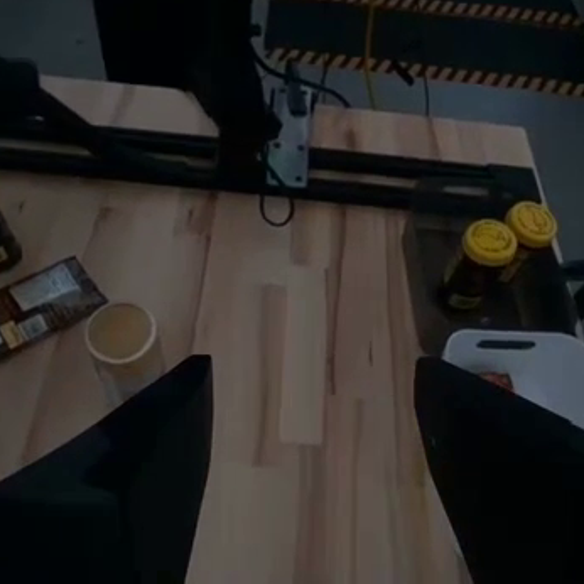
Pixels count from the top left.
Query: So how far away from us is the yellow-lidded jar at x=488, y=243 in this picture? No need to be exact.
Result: 53 centimetres
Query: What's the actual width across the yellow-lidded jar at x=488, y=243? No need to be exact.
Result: 4 centimetres
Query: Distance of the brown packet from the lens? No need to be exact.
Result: 56 centimetres
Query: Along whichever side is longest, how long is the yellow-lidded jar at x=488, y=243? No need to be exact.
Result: 10 centimetres
